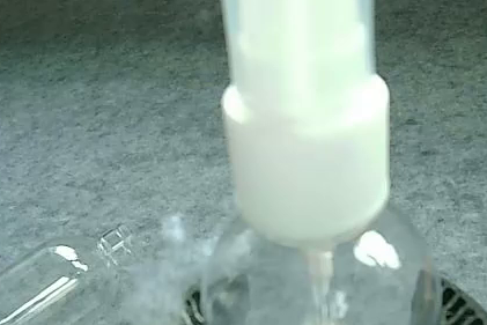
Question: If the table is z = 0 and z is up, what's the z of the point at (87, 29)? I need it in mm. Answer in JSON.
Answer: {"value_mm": 0}

